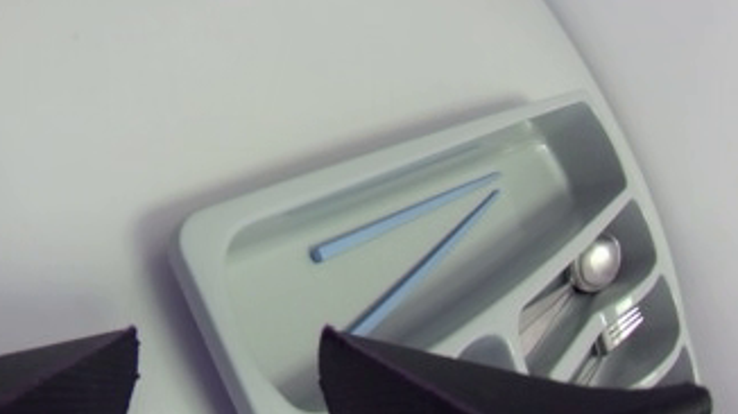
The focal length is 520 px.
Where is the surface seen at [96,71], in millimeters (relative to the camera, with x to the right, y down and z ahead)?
(-117, -61, 197)

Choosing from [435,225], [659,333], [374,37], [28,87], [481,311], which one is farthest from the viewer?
[659,333]

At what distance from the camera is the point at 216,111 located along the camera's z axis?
22.9cm

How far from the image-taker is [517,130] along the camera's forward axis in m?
0.323

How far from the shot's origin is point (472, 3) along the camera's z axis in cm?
46.4

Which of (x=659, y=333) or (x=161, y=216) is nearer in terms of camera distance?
(x=161, y=216)

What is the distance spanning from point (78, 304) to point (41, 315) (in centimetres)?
1.4

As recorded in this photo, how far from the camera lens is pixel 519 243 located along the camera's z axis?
0.341m

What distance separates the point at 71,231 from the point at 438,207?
0.653 feet

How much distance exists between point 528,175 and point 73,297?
12.87 inches

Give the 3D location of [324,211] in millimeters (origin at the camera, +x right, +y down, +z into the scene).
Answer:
(-19, 2, 225)

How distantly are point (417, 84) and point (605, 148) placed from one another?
17.1 centimetres

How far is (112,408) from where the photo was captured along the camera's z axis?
8.9cm

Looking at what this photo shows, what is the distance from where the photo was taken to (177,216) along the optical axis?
19.7 centimetres

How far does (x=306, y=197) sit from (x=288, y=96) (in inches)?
3.54

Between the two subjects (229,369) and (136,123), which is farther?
(136,123)

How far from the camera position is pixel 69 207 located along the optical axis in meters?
0.169

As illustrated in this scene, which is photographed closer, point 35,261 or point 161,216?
point 35,261

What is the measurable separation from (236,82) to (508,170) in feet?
0.693

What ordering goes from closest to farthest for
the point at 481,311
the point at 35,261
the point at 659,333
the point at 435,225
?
the point at 35,261 → the point at 481,311 → the point at 435,225 → the point at 659,333

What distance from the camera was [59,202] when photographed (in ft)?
0.550

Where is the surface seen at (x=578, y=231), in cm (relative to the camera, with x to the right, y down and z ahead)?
(13.1, 1.5, 30.1)

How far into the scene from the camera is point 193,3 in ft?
0.816
